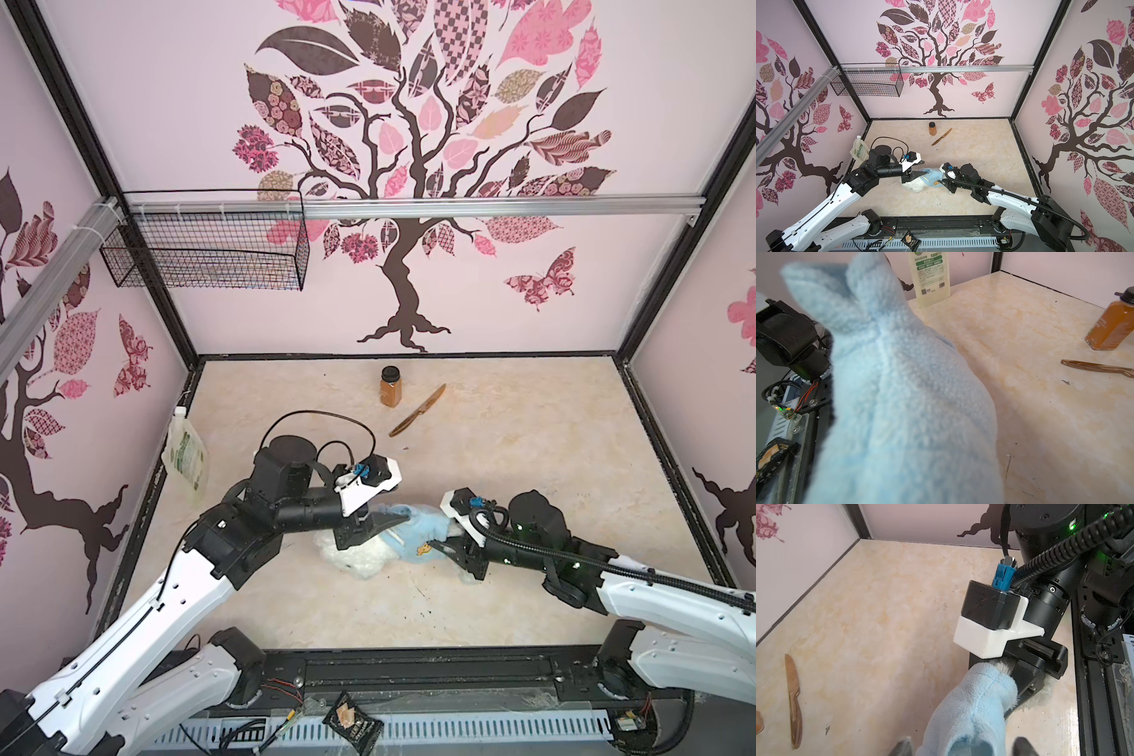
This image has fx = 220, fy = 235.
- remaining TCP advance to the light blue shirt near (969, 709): 50 mm.
